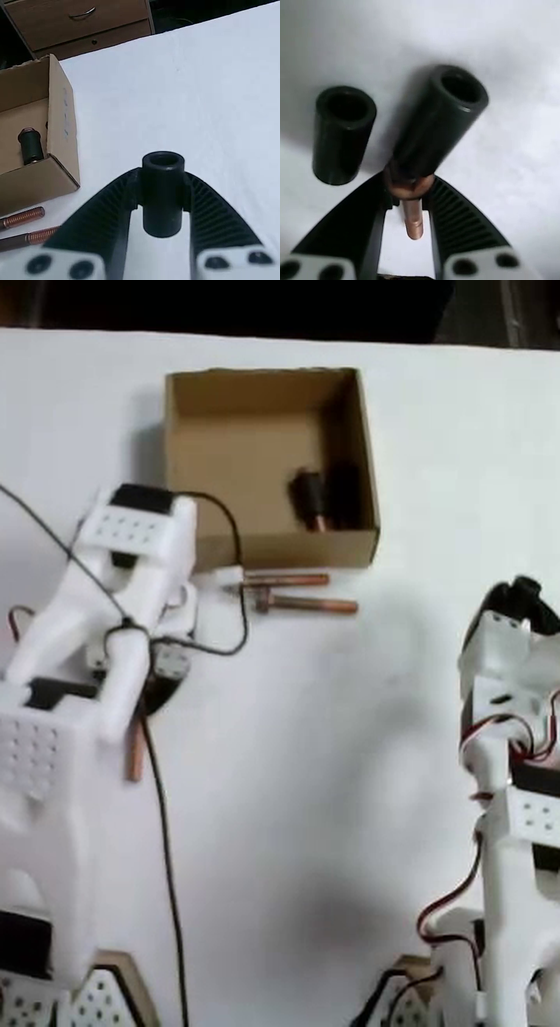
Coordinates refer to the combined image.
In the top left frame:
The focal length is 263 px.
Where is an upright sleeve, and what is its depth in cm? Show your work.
Location: (163, 195)
Edge pixels: (164, 151), (164, 237)
Apparent size = 237 − 151 = 86 px
True size ≈ 4.2 cm
Depth = focal length × true size / apparent size = 263 × 4.2 / 86 = 12.8 cm
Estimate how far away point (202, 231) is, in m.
0.09
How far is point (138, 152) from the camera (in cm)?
24.0
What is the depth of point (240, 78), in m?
0.27
